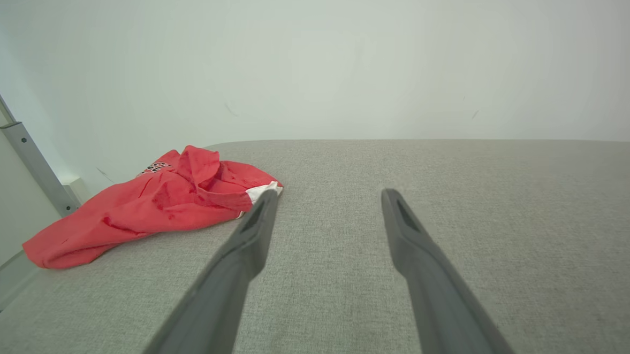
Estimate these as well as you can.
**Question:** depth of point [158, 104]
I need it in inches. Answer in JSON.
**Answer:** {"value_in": 26.5}

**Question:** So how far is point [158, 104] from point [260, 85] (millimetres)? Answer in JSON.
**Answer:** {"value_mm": 278}

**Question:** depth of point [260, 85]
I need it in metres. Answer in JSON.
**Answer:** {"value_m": 0.618}

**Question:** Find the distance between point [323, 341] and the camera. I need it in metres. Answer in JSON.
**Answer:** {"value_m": 0.171}

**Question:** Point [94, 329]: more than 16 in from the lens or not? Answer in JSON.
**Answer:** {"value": false}

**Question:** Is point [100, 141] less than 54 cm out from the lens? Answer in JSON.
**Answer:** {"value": false}

